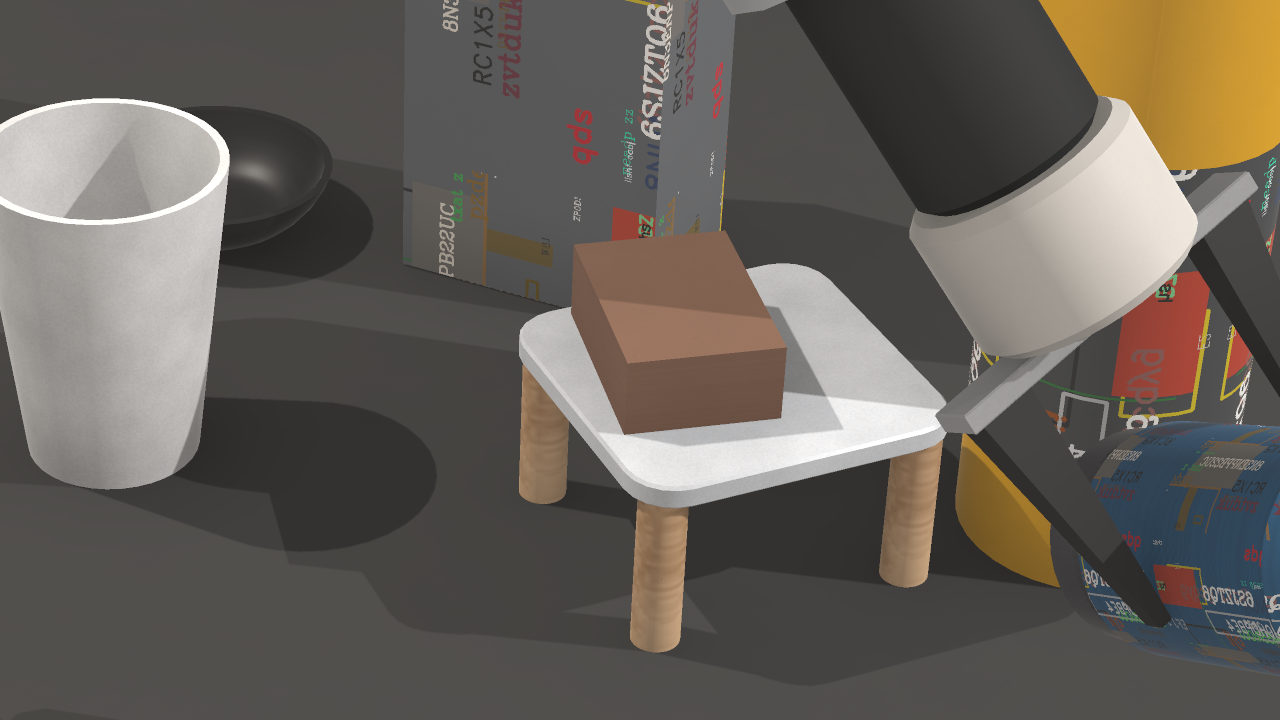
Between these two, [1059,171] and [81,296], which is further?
[81,296]

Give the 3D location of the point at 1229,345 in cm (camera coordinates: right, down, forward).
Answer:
(18.1, -0.4, 103.8)

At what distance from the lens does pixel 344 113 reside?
4.320 feet

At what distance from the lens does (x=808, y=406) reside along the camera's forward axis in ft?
3.429

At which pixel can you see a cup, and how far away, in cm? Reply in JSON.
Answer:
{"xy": [110, 283], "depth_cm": 104.6}

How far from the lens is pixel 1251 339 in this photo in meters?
0.878

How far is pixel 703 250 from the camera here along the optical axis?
3.512 ft

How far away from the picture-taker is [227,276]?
1.212 meters

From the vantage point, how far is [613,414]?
40.81 inches

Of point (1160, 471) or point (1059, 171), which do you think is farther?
point (1160, 471)

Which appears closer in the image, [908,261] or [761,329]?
[761,329]

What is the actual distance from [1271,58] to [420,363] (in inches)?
13.08

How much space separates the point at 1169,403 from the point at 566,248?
0.248 meters

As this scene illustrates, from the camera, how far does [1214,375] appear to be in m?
1.041

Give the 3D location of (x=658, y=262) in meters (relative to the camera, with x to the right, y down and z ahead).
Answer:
(0.006, -0.031, 1.063)

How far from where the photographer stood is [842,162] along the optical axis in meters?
1.302

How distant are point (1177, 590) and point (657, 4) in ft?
1.138

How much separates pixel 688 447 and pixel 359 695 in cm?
12.4
